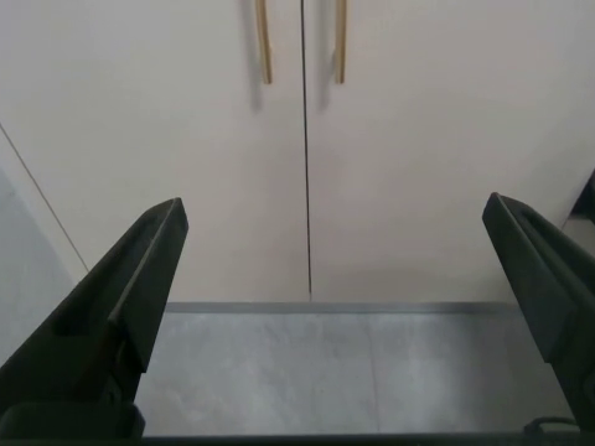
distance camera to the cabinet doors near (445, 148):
53 centimetres
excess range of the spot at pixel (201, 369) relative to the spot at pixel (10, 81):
30 centimetres
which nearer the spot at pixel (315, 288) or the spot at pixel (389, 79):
the spot at pixel (389, 79)
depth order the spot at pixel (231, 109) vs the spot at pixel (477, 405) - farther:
the spot at pixel (477, 405)
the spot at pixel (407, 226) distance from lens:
63 centimetres
